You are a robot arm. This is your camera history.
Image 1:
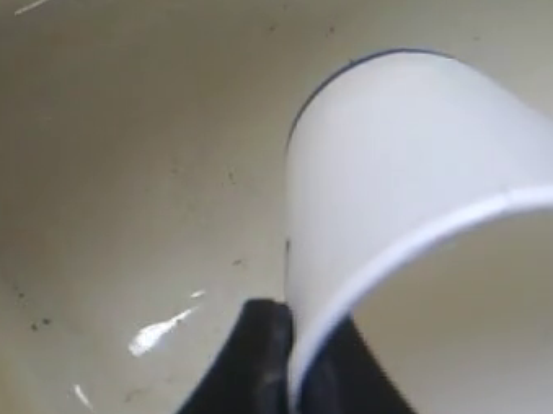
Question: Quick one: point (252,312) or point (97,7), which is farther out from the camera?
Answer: I'd go with point (97,7).

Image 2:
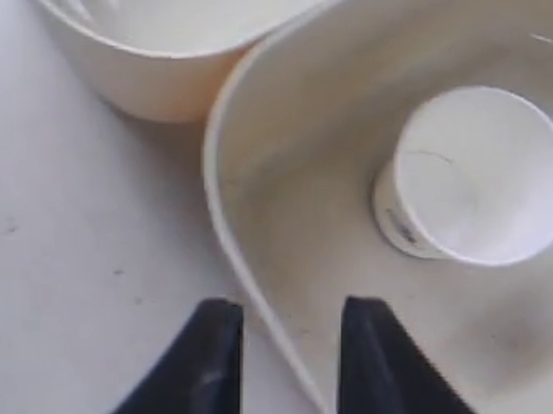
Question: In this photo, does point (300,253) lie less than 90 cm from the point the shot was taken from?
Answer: yes

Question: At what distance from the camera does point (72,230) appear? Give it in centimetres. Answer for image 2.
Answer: 37.8 cm, roughly.

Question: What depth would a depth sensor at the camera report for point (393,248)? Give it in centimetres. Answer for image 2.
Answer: It's about 39.6 cm away.

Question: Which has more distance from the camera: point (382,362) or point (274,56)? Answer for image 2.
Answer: I think point (274,56).

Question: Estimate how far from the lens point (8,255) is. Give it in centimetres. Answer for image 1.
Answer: That's 22.0 cm.

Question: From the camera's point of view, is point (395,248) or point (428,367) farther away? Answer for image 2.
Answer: Point (395,248), it's more distant.

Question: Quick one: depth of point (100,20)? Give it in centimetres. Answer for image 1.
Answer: 22.0 cm.

